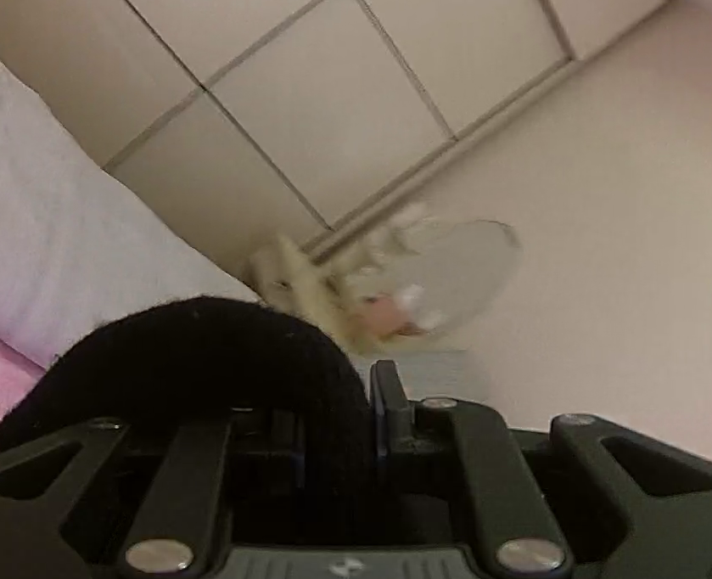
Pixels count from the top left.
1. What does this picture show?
A black gripper with a dark, fuzzy item at its jaws is seen in front of a tiled surface, a pale plain surface and some pale pink and lilac fabric.
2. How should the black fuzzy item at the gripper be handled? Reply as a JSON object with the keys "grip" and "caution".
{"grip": "Hold it gently but firmly by a thick fold of the material.", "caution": "Move it slowly and keep loose parts from catching in the gripper's jaws."}
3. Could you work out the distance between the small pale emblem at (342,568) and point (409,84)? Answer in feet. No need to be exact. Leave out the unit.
7
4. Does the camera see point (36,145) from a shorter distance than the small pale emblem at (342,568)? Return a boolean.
false
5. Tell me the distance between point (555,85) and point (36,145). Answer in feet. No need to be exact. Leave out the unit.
6
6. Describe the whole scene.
The view is tilted, with a black gripper along the bottom and a black, fuzzy item bunched up at it. Behind it, cream tiles with dark lines between them meet a plain pale surface, and pale lilac and pink fabric lies on the left. Near the middle is a blurry cluster of pale things with a pinkish patch and a rounded, see-through-looking shape.
